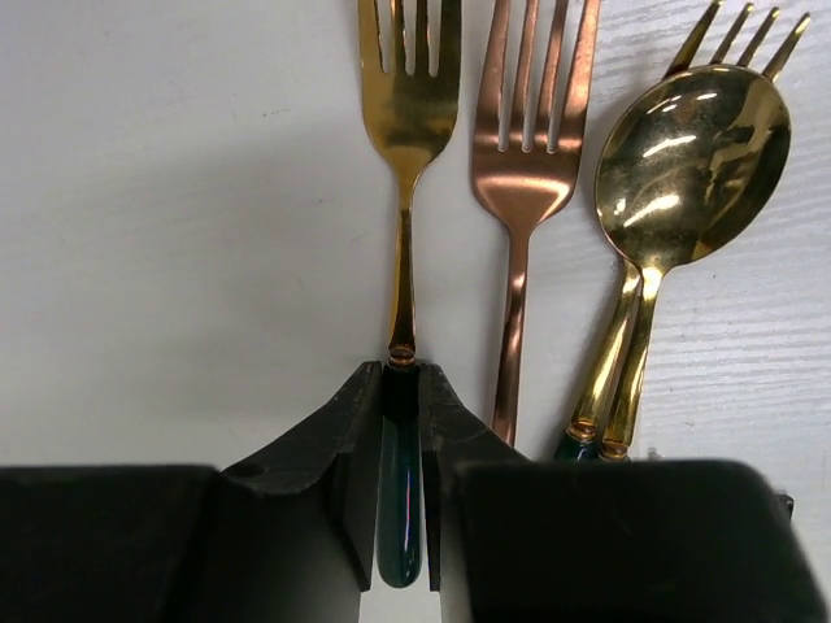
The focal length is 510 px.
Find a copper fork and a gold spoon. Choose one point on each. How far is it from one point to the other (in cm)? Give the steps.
Copper fork: at (523, 175), depth ~ 12.5 cm
Gold spoon: at (694, 156), depth ~ 11.3 cm
Difference in the image plane ~ 3.6 cm
Depth difference = 12.5 - 11.3 = 1.2 cm
Total distance = sqrt(difference in the image plane**2 + depth difference**2) = sqrt(3.6**2 + 1.2**2) = 3.8 cm
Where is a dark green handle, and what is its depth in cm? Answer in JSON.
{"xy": [399, 489], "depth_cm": 15.4}
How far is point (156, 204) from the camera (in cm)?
14.1
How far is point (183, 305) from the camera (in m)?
0.15
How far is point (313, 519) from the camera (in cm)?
5.4
